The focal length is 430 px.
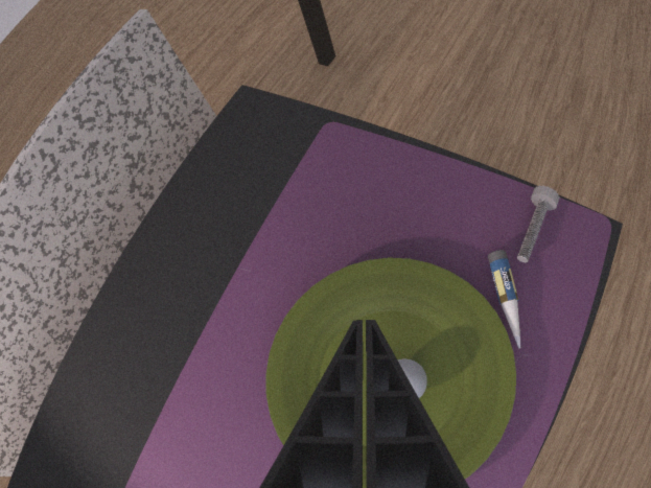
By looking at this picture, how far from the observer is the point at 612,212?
1.165 metres

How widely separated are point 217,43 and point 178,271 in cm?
180.4

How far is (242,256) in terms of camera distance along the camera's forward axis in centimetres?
46.3

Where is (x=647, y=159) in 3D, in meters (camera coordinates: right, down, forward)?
(1.150, -0.306, 1.197)

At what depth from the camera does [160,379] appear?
429mm

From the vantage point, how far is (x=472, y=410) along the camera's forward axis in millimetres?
341

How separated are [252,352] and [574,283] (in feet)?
1.085

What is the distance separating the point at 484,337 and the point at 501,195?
0.508 ft

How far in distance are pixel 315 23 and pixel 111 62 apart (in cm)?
112.5

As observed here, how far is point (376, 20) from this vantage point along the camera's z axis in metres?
1.728

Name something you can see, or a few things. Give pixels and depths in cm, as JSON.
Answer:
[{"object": "plate", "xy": [415, 329], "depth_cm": 38.7}, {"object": "marker", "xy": [506, 289], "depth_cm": 36.6}, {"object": "bolt", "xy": [542, 205], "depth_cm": 38.7}]

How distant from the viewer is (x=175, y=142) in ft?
2.290

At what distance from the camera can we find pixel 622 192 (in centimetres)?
118.0

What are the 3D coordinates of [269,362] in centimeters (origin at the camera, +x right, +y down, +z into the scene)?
(-5.4, 11.2, 39.3)

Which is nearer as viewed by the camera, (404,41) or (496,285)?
(496,285)

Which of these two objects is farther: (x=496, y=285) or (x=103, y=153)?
(x=103, y=153)

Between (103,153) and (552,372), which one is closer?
(552,372)

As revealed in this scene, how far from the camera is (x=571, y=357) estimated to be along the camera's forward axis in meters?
0.343
